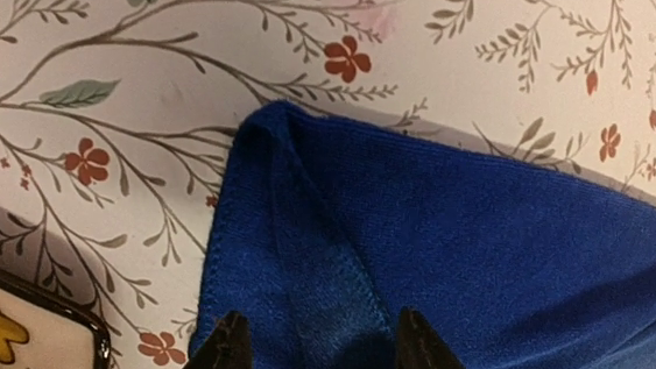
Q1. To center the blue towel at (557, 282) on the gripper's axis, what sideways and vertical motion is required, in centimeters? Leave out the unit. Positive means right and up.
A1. [10.5, -3.9]

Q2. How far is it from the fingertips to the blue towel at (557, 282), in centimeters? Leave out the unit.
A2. 12.0

